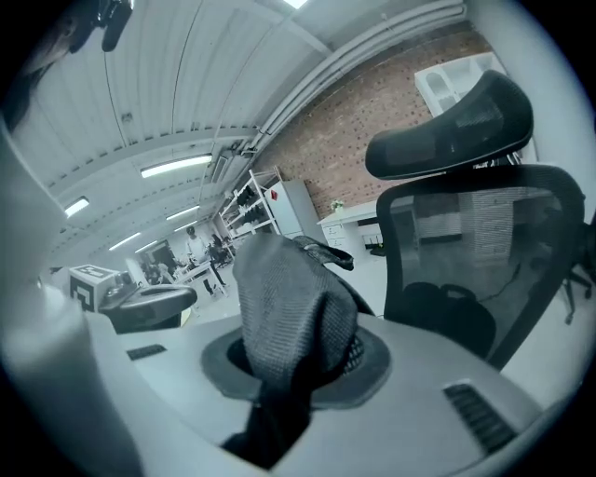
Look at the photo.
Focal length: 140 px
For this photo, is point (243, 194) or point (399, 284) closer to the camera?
point (399, 284)

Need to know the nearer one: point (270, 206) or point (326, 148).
point (326, 148)

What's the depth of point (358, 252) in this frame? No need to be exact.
1.9 m

